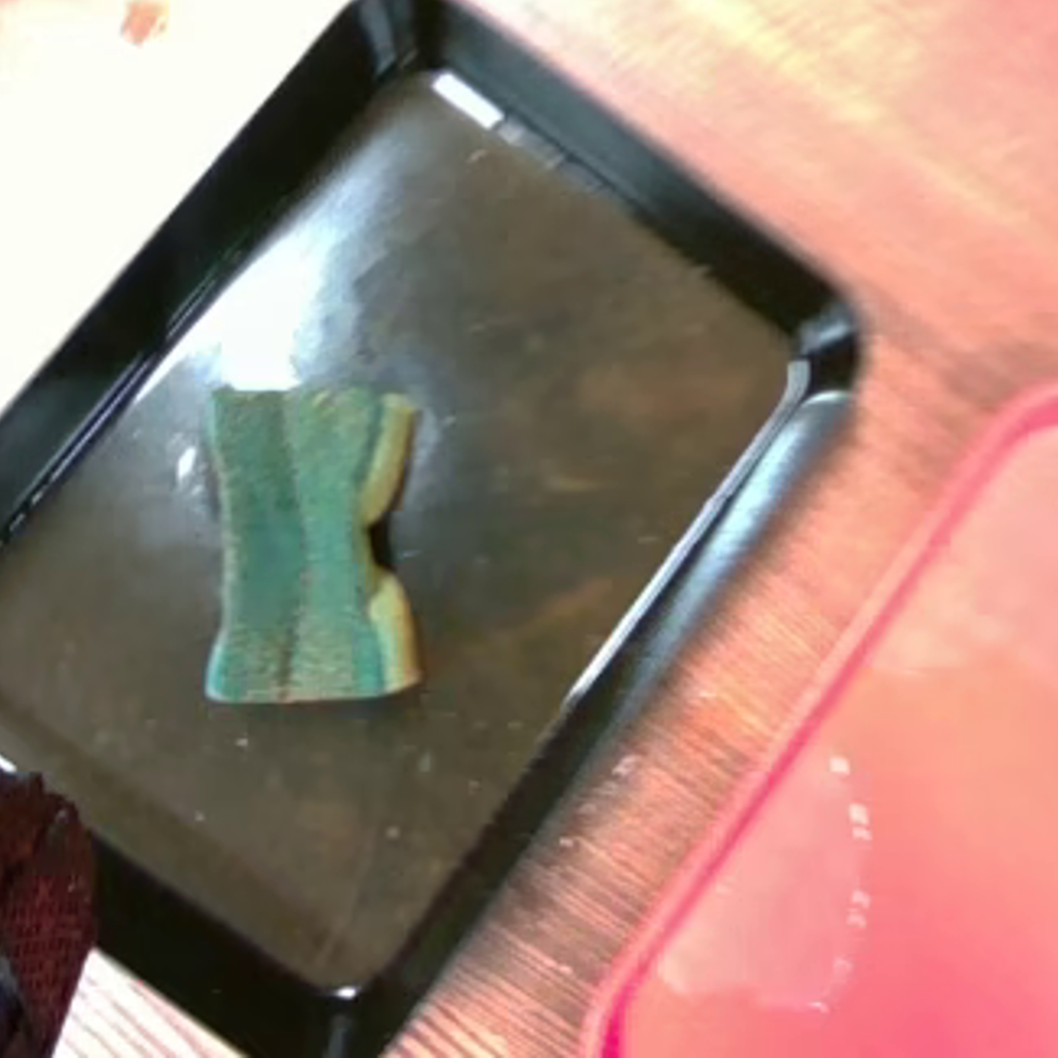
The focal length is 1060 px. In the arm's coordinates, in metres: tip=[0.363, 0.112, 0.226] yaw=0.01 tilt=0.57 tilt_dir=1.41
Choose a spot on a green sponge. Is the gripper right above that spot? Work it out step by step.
Green sponge: pixel (304, 444)
Where the gripper would land: (525, 663)
Error right in the picture ≈ -0.064 m
Error up in the picture ≈ 0.064 m
Picture right, in the arm's axes = (cos(yaw), sin(yaw)) = (cos(0.01), sin(0.01)) = (1.000, 0.010)
Picture up, in the arm's axes = (-sin(yaw), cos(yaw)) = (-0.010, 1.000)
Move = error right × picture right + error up × picture up = -0.064 × (1.000, 0.010) + 0.064 × (-0.010, 1.000) = (-0.065, 0.063) m
New position = tip + move = (0.363, 0.112) + (-0.065, 0.063) = (0.298, 0.175) m
Length of the move = √((-0.065)² + 0.063²) = 0.091 m
Lined up (within 0.02 m)? 0.091 ≥ 0.02, so no
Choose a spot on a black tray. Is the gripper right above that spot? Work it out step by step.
Black tray: pixel (434, 242)
Where the gripper would land: (525, 663)
Error right in the picture ≈ -0.031 m
Error up in the picture ≈ 0.133 m
Picture right, in the arm's axes = (cos(yaw), sin(yaw)) = (cos(0.01), sin(0.01)) = (1.000, 0.010)
Picture up, in the arm's axes = (-sin(yaw), cos(yaw)) = (-0.010, 1.000)
Move = error right × picture right + error up × picture up = -0.031 × (1.000, 0.010) + 0.133 × (-0.010, 1.000) = (-0.032, 0.133) m
New position = tip + move = (0.363, 0.112) + (-0.032, 0.133) = (0.331, 0.245) m
Length of the move = √((-0.032)² + 0.133²) = 0.137 m
Lined up (within 0.02 m)? 0.137 ≥ 0.02, so no
